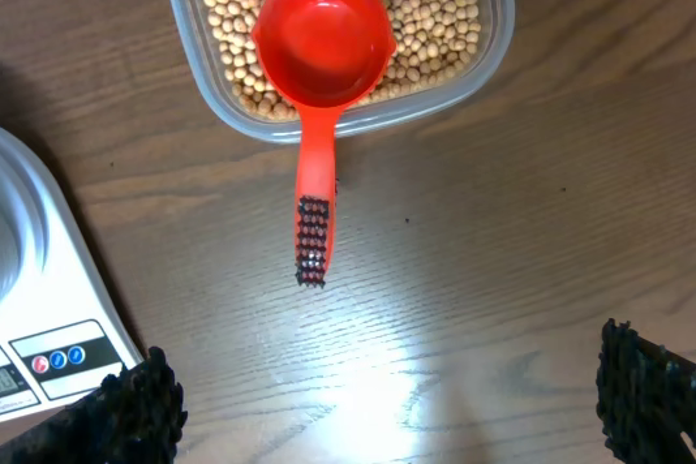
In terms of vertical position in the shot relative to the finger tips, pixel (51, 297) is further up.
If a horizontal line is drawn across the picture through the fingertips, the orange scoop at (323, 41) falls above it.
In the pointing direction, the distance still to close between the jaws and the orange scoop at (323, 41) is 16.2 cm.
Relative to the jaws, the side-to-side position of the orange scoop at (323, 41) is 2.6 cm to the left.
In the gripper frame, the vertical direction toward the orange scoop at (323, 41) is up.
